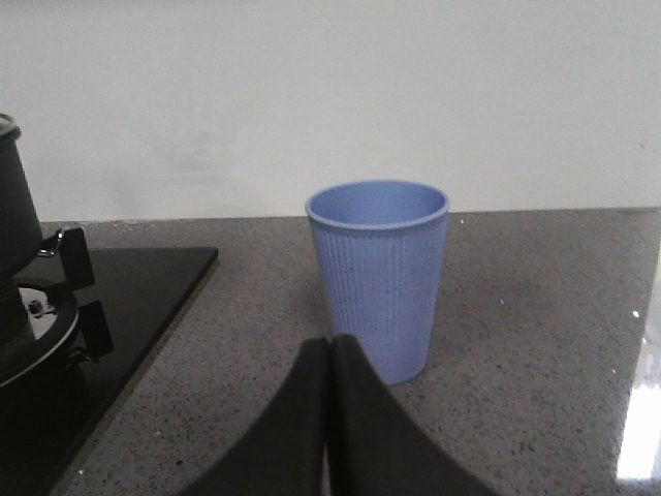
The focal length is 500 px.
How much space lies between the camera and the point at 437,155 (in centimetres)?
53.8

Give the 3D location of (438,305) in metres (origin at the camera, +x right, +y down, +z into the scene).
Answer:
(0.078, 0.051, 0.382)

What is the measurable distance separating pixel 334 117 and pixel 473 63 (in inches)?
5.82

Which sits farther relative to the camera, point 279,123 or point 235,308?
point 279,123

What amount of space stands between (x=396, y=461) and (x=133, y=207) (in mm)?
581

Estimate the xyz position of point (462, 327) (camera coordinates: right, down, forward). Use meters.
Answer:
(0.089, 0.063, 0.354)

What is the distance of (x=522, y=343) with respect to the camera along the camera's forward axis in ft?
1.089

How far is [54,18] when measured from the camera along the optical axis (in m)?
0.514

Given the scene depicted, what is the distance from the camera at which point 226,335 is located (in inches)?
14.28

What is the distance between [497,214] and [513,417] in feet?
0.994

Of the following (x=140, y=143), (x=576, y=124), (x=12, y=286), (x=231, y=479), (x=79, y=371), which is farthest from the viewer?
(x=140, y=143)

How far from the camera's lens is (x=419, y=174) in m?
0.547

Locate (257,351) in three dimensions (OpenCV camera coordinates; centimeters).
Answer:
(-5.2, 7.7, 34.2)

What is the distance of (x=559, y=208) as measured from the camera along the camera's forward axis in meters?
0.543

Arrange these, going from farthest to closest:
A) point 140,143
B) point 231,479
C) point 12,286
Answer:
point 140,143
point 12,286
point 231,479

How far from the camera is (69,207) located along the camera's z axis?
59.5 cm

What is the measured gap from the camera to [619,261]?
43.0 cm

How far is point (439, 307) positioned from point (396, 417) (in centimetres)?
31.4

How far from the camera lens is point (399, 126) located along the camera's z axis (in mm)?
531

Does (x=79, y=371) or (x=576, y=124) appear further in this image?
(x=576, y=124)

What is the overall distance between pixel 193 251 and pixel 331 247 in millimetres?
253

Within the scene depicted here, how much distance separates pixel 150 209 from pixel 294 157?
0.182m

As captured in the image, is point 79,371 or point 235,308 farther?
point 235,308
